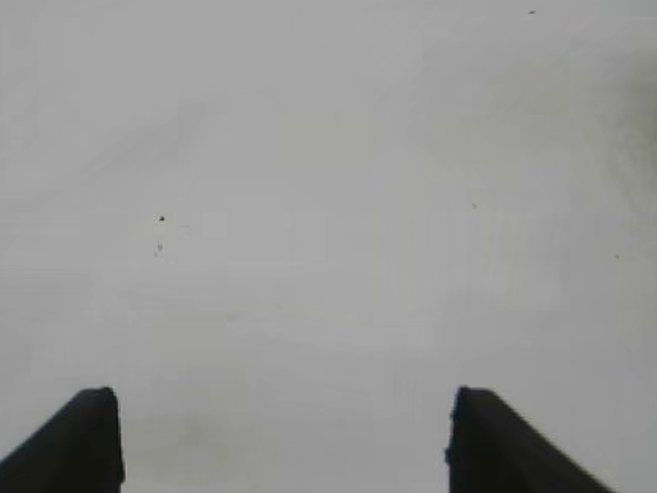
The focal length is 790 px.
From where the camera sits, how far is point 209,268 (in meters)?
0.398

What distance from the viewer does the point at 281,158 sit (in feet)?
1.461

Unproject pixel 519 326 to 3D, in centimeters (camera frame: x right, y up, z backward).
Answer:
(9.2, -3.9, -38.6)

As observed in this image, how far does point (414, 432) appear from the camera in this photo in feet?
1.151

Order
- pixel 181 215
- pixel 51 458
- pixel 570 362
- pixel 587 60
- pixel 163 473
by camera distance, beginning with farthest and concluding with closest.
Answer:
pixel 587 60 > pixel 181 215 > pixel 570 362 > pixel 163 473 > pixel 51 458

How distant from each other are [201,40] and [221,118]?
0.071 meters

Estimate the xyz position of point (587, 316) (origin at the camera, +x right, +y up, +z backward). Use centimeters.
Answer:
(12.5, -3.4, -39.1)

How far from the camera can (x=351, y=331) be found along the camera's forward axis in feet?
1.247

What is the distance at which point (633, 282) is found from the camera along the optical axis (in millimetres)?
404

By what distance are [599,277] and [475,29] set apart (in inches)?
7.68

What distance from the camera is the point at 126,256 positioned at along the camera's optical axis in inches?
15.77

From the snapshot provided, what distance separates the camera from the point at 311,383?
1.191 feet

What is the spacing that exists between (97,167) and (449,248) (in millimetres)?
197

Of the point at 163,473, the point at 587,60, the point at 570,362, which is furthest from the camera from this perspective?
the point at 587,60

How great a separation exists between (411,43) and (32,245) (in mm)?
263

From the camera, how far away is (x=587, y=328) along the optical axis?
387mm

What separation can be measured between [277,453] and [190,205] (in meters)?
0.147

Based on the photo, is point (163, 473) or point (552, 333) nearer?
point (163, 473)

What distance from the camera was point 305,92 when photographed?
1.566ft

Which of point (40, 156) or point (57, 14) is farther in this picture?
point (57, 14)

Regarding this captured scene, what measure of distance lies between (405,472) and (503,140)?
0.209m

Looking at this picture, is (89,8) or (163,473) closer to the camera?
(163,473)

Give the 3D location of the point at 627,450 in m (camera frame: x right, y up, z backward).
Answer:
(0.129, -0.089, -0.350)
